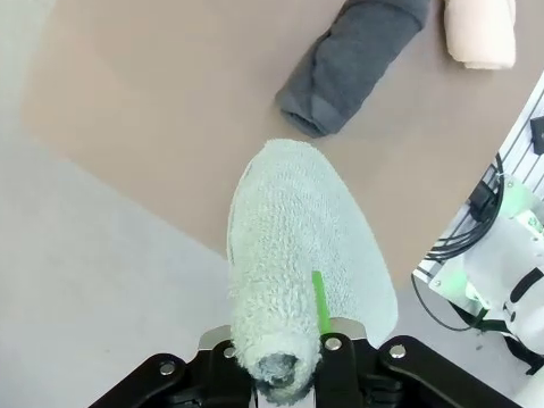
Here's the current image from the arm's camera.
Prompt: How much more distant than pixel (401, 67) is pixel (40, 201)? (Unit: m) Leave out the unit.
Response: 1.08

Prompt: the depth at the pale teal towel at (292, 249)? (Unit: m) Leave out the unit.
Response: 0.14

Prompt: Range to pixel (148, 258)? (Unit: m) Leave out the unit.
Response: 1.56

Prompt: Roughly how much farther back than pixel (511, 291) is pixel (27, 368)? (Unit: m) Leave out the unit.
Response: 1.38

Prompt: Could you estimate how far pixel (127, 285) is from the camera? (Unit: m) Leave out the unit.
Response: 1.61

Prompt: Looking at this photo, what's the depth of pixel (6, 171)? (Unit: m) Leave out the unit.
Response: 1.50

